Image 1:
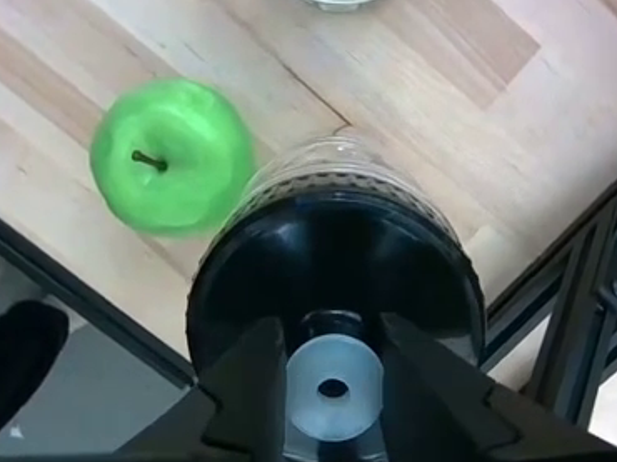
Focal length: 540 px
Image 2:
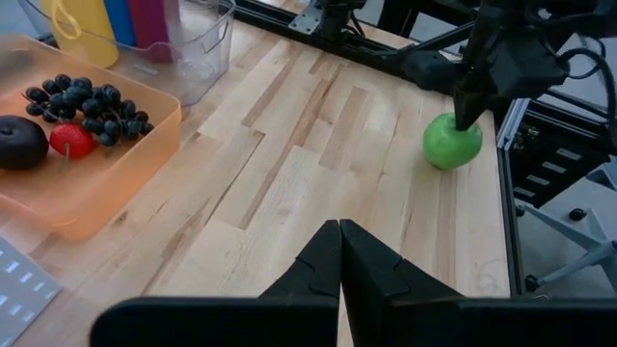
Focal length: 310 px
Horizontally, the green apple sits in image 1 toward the left.
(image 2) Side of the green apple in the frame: right.
